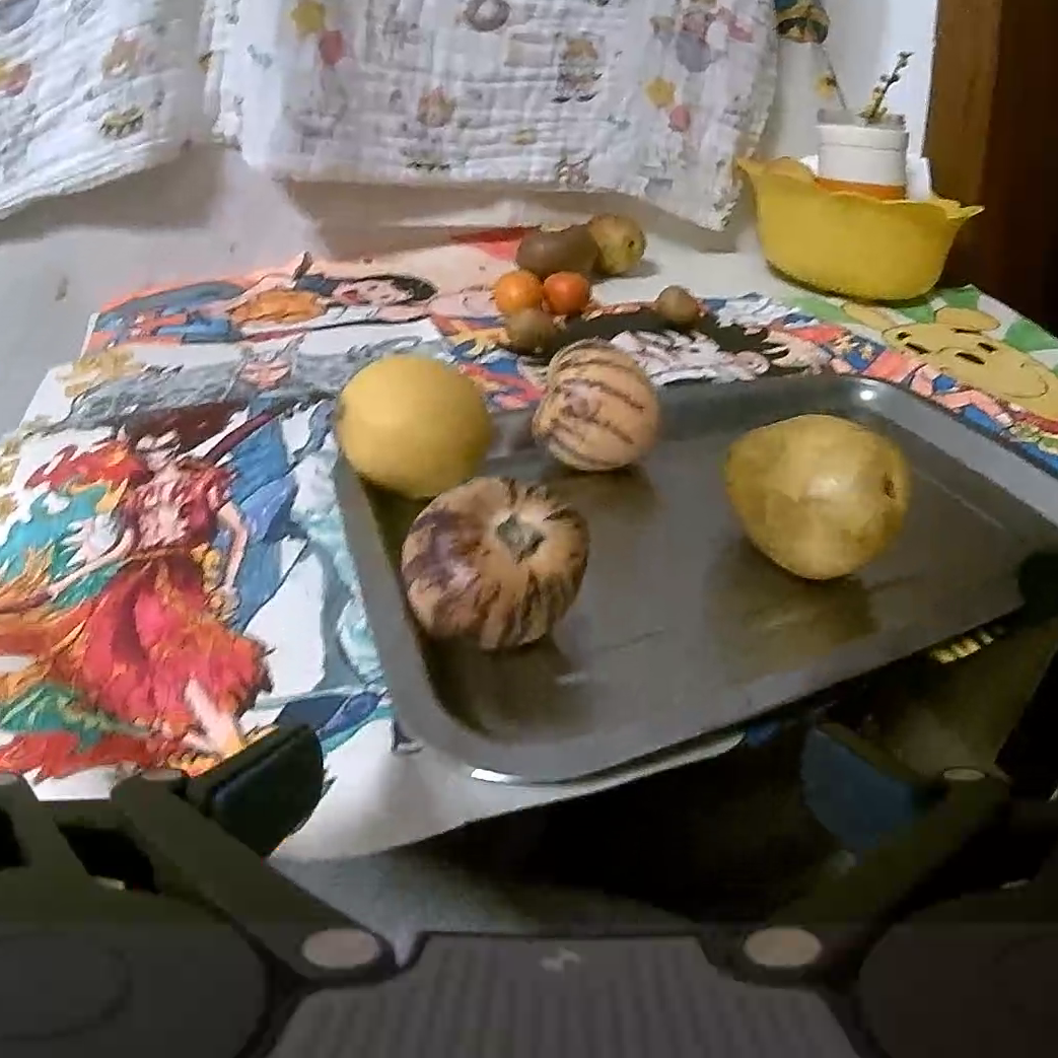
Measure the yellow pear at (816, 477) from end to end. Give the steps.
Physical size ≈ 5.7 cm
Opposite edges: (795, 416), (850, 576)
Size in the image = √((850 − 795)² + (576 − 416)²) = 169 px
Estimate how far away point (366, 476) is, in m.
0.278
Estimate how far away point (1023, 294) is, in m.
0.660
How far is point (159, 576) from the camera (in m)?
0.248
